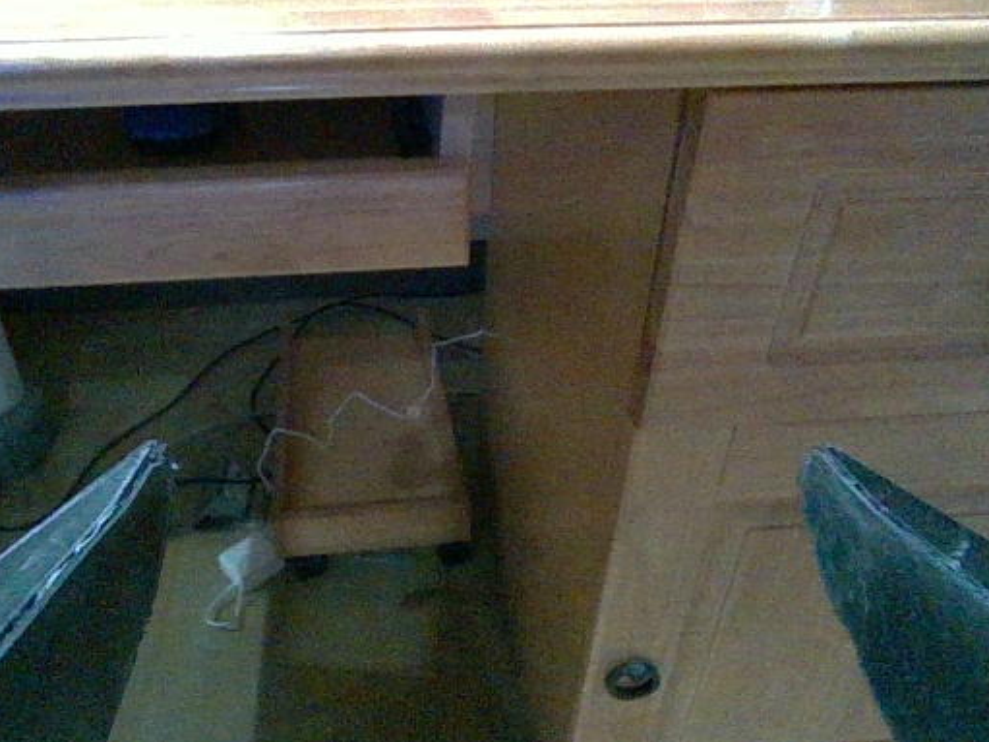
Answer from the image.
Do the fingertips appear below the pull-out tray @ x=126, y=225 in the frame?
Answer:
yes
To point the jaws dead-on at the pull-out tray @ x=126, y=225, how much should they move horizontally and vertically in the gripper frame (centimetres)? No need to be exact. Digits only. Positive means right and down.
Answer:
(-14, 7)
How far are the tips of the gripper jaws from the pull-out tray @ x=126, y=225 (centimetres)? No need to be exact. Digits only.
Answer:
28
